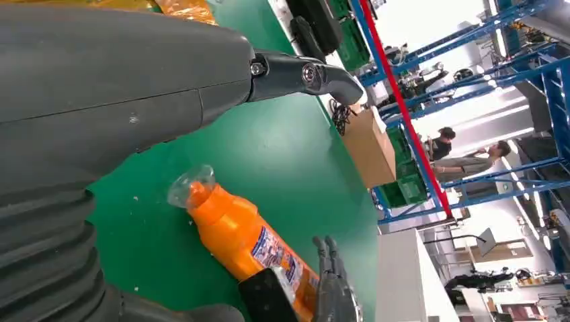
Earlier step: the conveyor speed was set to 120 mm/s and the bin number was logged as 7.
please estimate depth for the spot at pixel (x=199, y=206)
(in centimetres) A rough figure will do.
Answer:
Looks like 34cm.
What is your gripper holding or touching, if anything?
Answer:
An orange bottle
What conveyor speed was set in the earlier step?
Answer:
120 mm/s
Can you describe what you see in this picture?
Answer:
A dark robot arm and hand are at an orange bottle with a clear cap on a green surface, with a cardboard box, blue metal racks and people in the background.
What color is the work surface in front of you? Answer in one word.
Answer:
Green
